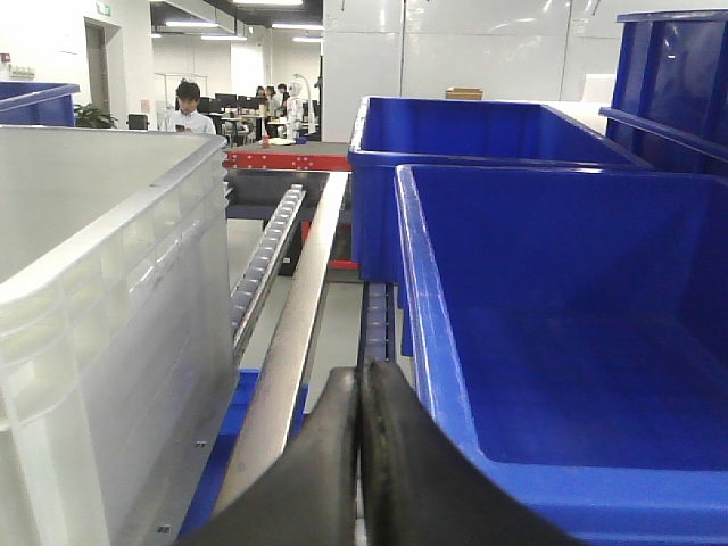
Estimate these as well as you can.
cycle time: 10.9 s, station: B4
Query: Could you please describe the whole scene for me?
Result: Several open plastic bins, most of them blue and one whitish, stand beside metal rails and rows of rollers. The dark tips of a gripper reach in from the bottom edge. In the background, a few people can be seen in a bright room with ceiling lights.
Query: Tell me if the point at (367, 121) is beyond 2.4 m from the camera.
Result: no
Query: Give the depth of the point at (651, 241) relative to the camera.
Result: It's roughly 0.626 m from the lens.
Query: How far does the camera sit from the point at (528, 490)?
Result: Somewhere near 0.179 m.
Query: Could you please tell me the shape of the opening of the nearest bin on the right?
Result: Roughly rectangular
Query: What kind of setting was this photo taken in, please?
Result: An indoor workspace
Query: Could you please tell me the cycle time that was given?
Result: 10.9 s
Query: Please report the distance between the lens and the blue bin at (569, 340).
Result: I'd say 0.605 m.
